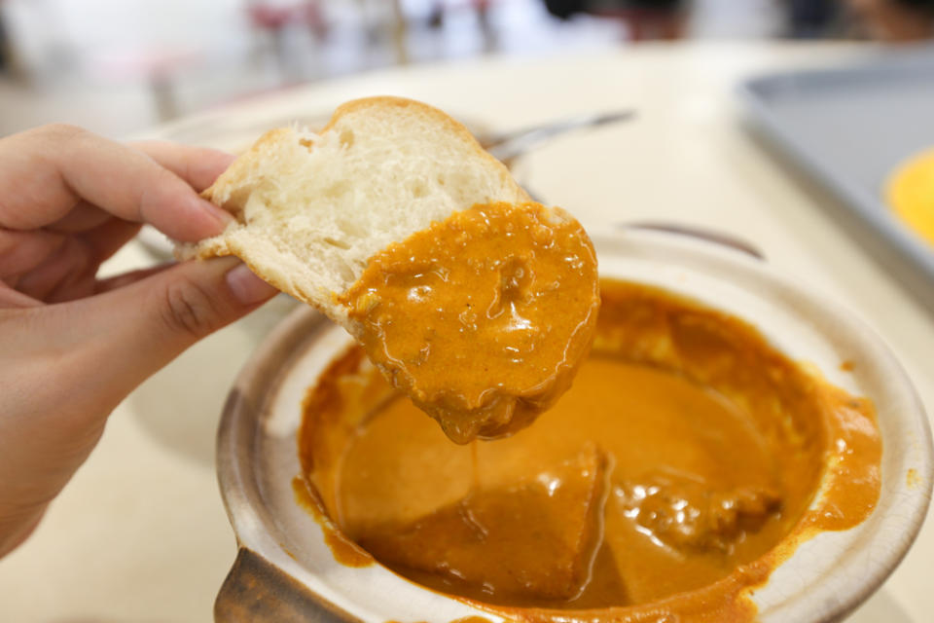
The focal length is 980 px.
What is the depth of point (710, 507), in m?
0.24
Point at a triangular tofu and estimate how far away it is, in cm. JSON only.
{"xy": [510, 534], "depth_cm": 24.6}
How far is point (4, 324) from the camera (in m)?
0.23
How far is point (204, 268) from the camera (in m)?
0.24
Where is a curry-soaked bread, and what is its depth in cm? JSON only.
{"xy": [347, 194], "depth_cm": 24.5}
